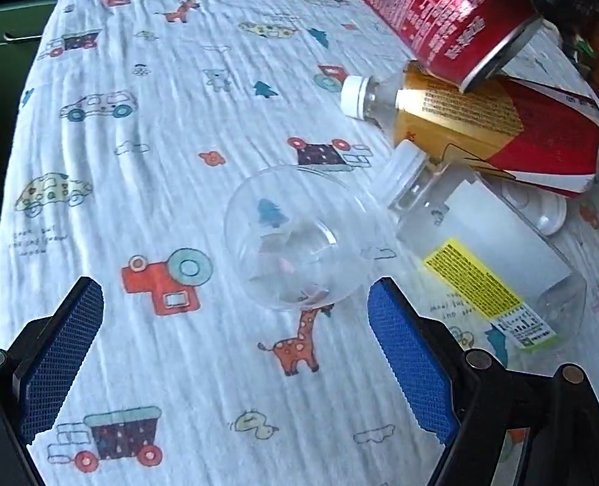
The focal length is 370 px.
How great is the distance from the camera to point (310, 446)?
16.1 centimetres

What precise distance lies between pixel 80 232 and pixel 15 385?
0.129 metres

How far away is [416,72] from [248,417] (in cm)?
21.2

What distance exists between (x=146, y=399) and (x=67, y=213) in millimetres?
108

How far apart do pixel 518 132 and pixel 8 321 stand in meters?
0.293

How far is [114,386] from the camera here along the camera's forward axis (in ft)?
0.485

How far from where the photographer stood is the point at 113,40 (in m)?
0.241

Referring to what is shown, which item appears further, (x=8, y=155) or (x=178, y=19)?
(x=8, y=155)

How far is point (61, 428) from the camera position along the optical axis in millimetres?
131

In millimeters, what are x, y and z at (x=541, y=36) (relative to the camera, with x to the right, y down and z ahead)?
(473, -346, 510)

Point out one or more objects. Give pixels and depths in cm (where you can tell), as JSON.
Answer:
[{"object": "clear cup", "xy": [287, 236]}, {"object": "cloth", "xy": [172, 93], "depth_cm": 23.0}]

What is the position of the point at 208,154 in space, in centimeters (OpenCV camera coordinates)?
(-5.4, -5.3, 21.5)

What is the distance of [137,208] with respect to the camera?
188 millimetres

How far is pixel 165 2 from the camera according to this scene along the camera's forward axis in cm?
27.9

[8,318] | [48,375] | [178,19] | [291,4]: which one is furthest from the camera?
[291,4]

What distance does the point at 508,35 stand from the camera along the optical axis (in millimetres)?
107

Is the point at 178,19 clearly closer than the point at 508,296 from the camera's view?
No

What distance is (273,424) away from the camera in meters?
0.161
